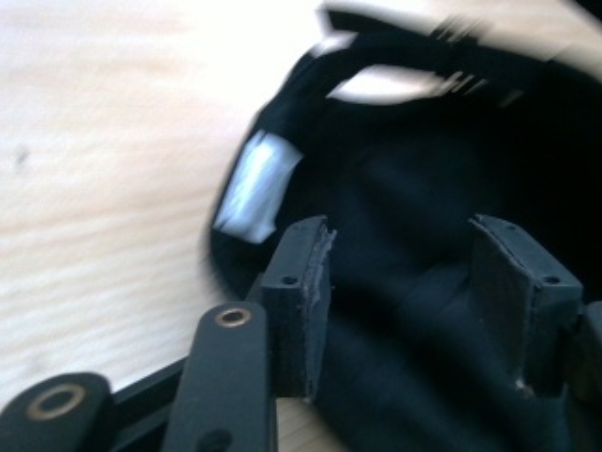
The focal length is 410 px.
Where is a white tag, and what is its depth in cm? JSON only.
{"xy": [269, 157], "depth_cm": 13.0}
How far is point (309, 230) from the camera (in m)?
0.10
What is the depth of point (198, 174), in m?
0.20
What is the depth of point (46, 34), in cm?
23.1
